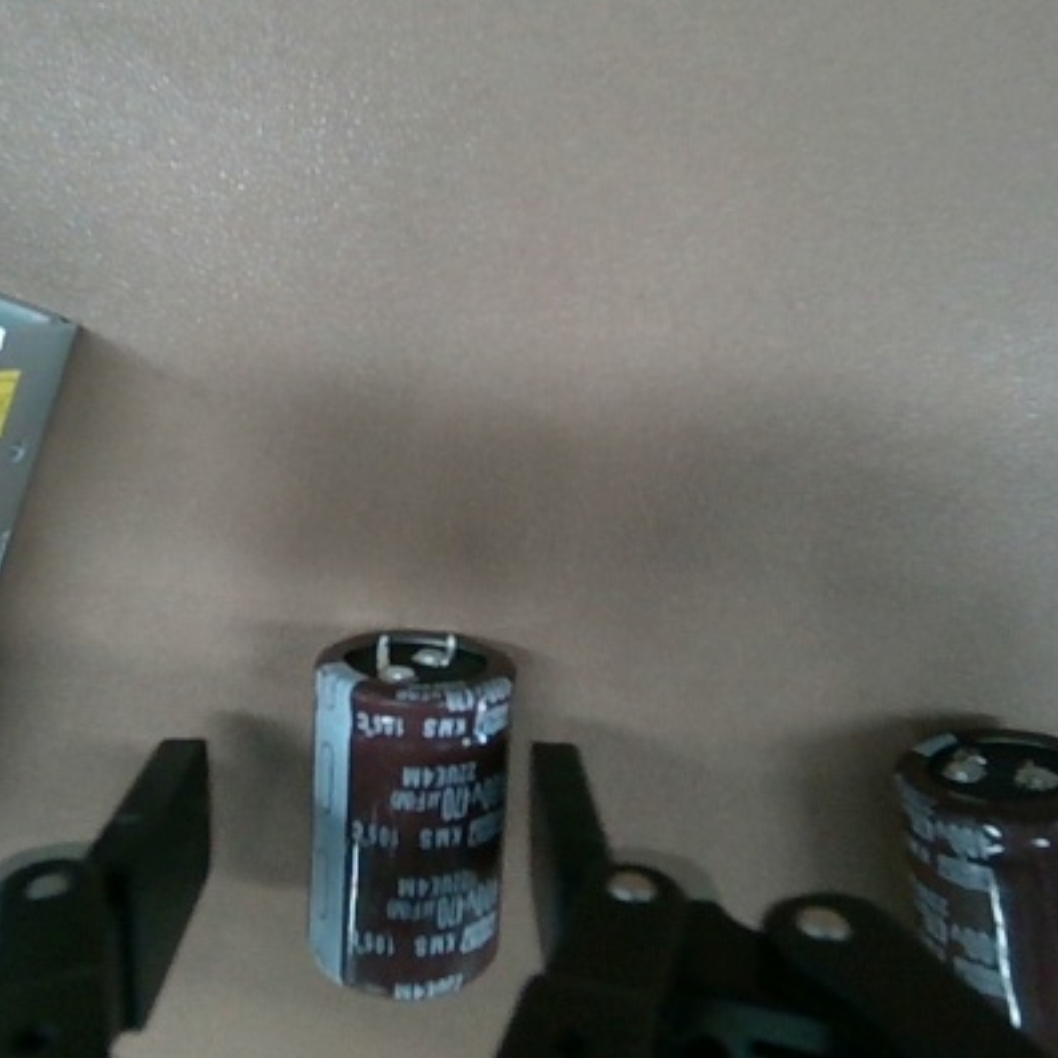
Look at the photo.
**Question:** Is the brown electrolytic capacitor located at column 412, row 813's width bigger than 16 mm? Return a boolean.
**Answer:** True

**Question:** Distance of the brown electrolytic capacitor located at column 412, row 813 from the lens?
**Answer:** The depth is 5.7 in.

